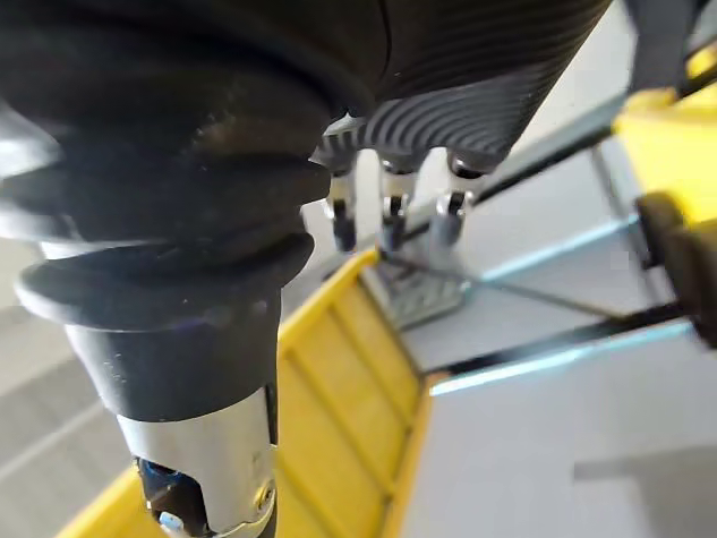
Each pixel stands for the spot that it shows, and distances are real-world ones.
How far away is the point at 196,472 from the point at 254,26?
3.56 inches

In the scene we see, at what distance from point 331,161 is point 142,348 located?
0.287 feet

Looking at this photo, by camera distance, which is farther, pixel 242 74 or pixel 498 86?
pixel 498 86

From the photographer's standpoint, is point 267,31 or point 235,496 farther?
point 235,496

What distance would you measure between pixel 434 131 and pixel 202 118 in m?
0.07

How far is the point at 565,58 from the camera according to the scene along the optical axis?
0.234 ft

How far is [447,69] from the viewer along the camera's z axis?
0.227ft

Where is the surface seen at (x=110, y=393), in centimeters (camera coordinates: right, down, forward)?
(-5.0, 2.5, 6.6)

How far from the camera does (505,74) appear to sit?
7.2 centimetres

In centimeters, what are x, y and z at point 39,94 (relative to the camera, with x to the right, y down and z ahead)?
(-3.8, -2.1, 4.0)

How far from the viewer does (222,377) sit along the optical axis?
0.230 ft

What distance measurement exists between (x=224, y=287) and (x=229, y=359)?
1.8 cm

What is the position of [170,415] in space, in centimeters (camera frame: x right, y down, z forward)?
(-3.9, 3.1, 7.0)

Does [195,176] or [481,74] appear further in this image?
[481,74]

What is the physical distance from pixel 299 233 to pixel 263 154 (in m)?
0.02

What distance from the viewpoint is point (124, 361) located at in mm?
62

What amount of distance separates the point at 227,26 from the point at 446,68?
4.3 cm

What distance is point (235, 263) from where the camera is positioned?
0.204 feet

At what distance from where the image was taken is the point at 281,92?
0.05 metres

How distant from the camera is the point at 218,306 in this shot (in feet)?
0.20

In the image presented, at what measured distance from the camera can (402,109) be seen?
0.09 metres
